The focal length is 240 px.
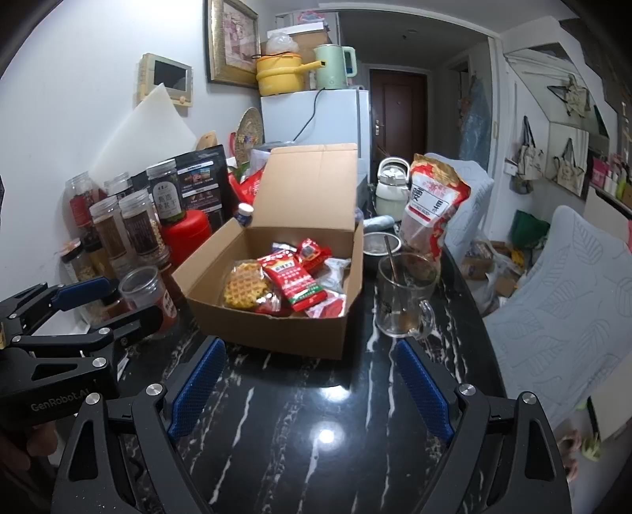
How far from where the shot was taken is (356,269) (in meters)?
0.333

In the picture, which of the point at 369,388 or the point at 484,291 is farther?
the point at 484,291

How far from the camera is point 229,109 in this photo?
0.841 m

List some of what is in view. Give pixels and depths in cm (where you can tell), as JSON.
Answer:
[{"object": "big red nut bag", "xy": [432, 206], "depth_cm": 40.4}, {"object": "grey cushioned chair", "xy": [572, 300]}, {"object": "long red packet", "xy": [294, 283], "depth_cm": 37.4}, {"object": "open cardboard box", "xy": [276, 336], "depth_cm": 31.9}, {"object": "wrapped waffle", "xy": [243, 288], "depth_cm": 40.4}, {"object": "glass mug", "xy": [402, 297]}]

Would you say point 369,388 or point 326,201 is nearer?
point 369,388

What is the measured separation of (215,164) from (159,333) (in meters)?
0.371

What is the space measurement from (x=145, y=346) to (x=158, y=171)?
31.3cm

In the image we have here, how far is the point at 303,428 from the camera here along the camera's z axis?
0.249 meters

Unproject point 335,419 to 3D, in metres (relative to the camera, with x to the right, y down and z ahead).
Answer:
(0.029, 0.183, 0.257)

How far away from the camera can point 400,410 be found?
256 millimetres

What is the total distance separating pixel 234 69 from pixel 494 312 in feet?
4.304

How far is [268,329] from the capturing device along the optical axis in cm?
31.2

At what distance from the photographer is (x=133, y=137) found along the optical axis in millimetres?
406

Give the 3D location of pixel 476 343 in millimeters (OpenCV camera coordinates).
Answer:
(274, 121, 322)

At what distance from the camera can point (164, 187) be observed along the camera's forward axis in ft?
1.165

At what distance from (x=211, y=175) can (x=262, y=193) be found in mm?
127

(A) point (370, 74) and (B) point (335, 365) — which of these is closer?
(B) point (335, 365)

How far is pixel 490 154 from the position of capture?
138.7 centimetres
